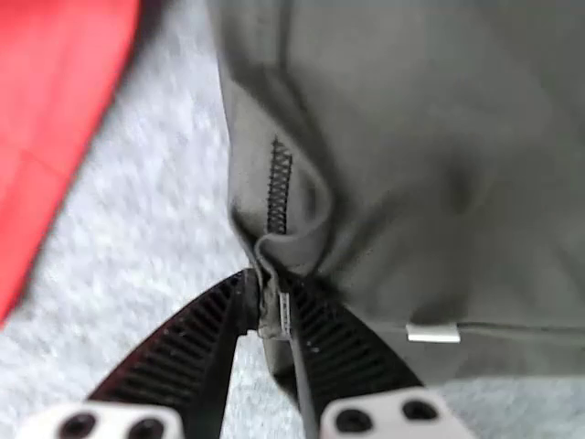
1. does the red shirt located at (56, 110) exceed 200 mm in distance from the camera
Nope.
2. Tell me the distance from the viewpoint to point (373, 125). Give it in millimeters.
Approximately 126 mm.
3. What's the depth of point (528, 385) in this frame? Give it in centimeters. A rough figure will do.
Approximately 17 cm.
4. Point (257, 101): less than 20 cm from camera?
Yep.
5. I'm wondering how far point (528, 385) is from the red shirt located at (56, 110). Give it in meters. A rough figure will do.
Approximately 0.20 m.
